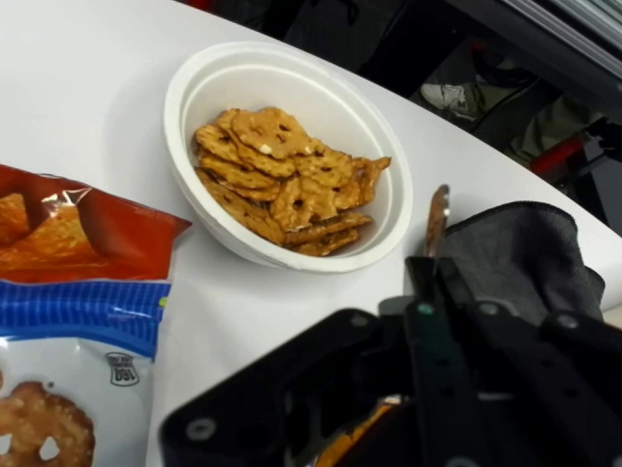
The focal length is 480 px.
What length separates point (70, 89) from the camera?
0.29 metres

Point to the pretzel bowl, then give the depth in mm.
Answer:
[260, 85], 307 mm

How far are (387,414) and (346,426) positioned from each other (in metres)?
0.03

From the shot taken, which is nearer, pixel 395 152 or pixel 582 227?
pixel 395 152

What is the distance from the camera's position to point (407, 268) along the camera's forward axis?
0.16m

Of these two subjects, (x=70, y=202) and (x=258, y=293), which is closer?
(x=70, y=202)

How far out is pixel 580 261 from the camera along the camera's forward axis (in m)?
0.34

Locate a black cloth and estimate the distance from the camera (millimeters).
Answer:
[512,253], 380 millimeters

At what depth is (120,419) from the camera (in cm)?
16.6

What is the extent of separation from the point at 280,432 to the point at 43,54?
29.0 cm

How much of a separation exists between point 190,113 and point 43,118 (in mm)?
81

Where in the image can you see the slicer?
(437, 220)

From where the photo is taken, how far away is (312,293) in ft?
0.98

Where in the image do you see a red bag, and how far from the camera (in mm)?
[45, 226], 219 mm

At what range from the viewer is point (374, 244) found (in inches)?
10.42

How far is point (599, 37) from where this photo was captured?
0.46 meters

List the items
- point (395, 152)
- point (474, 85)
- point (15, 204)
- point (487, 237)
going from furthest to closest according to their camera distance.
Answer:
1. point (474, 85)
2. point (487, 237)
3. point (395, 152)
4. point (15, 204)

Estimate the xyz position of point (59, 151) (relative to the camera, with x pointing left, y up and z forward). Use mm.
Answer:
(135, 44, 267)

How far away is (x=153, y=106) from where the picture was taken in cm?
31.0

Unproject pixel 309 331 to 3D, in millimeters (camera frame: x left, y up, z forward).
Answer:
(0, -24, 117)

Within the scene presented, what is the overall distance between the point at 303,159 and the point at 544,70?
0.27 m
